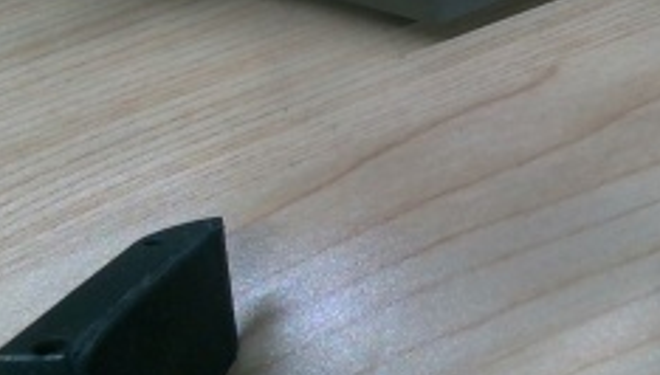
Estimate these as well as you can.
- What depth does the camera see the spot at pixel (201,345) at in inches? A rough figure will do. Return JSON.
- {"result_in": 3}
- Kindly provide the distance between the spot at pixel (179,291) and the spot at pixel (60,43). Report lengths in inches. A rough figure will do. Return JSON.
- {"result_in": 4}
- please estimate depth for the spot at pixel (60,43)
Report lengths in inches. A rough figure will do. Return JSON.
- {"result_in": 7}
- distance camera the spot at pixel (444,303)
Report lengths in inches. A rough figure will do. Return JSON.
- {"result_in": 4}
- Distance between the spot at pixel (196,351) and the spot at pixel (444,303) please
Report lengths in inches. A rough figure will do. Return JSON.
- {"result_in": 2}
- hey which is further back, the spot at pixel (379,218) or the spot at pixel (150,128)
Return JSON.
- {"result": "spot at pixel (150,128)"}
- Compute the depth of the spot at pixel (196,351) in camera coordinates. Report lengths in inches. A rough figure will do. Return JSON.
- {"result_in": 3}
